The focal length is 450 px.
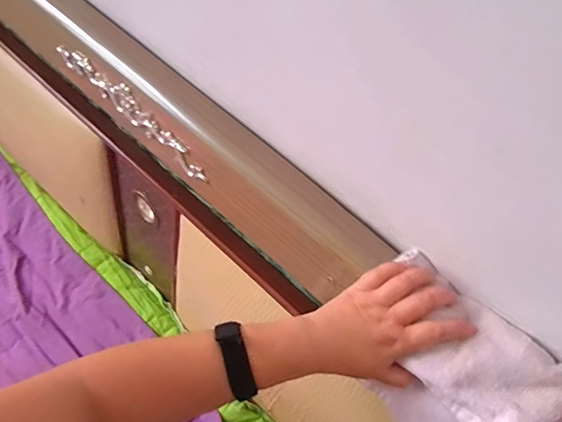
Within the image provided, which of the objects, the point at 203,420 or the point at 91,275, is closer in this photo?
the point at 203,420

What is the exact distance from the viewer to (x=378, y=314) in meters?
0.414

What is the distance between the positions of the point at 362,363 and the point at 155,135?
372mm

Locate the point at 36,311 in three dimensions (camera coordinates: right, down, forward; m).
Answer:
(-0.538, 0.223, 0.982)

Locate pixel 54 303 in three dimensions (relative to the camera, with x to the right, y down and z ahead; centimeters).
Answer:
(-49.8, 20.5, 98.0)

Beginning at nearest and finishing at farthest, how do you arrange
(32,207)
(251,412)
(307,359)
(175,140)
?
(307,359), (175,140), (251,412), (32,207)

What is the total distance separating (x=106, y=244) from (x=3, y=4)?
55.1 centimetres

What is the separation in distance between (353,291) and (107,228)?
2.371 ft

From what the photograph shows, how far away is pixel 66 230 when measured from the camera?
3.384ft

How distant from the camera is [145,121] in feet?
1.896

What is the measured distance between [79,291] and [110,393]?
0.730 m

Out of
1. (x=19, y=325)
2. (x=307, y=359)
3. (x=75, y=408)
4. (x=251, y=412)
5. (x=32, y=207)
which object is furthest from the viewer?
(x=32, y=207)

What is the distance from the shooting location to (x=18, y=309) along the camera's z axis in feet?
3.235

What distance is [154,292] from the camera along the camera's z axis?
96.9 cm

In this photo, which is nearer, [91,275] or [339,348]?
[339,348]

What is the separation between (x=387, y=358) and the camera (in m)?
0.409

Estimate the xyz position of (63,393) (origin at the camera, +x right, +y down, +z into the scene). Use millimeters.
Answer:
(-154, 129, 311)

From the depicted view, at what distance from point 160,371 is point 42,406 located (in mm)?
83

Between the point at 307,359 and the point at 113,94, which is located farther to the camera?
the point at 113,94

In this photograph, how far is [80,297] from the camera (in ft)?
3.189

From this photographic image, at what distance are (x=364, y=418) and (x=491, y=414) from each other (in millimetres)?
294

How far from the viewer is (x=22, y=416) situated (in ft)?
0.953

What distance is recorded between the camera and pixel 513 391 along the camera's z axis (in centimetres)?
38.9
